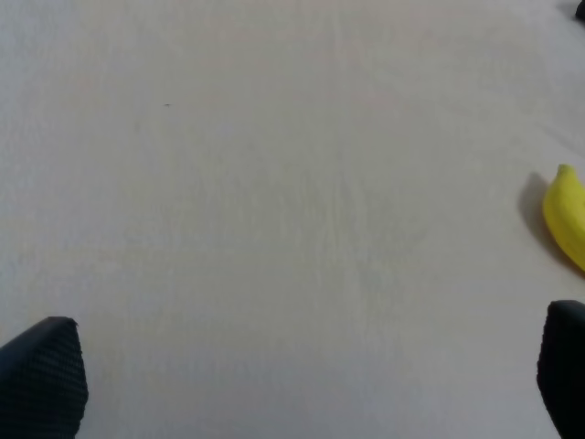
Quick one: lateral offset from the jaws to the yellow banana?
right: 18.2 cm

What's the depth of the yellow banana in this frame?
38.4 cm

